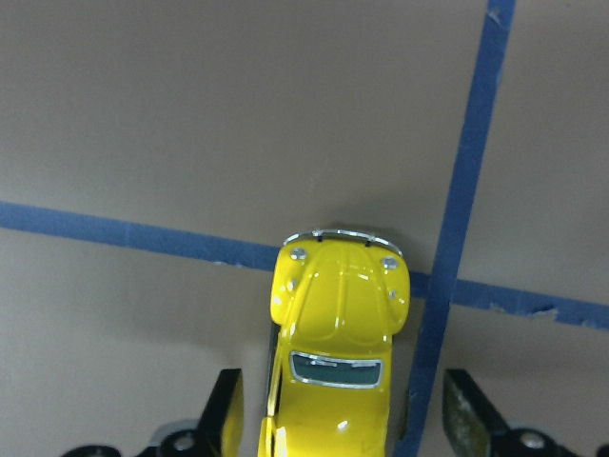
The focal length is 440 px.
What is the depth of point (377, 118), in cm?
16.3
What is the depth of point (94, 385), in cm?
17.5
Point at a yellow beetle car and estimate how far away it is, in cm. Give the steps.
Pixel: (341, 281)
Edge pixels: (276, 341), (391, 350)
Span in the image = √((391 − 276)² + (350 − 341)²) = 115 px
Physical span ≈ 3.7 cm
Distance = focal length × physical span / span in the image = 440 × 3.7 / 115 = 14.2 cm
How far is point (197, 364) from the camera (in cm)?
17.4
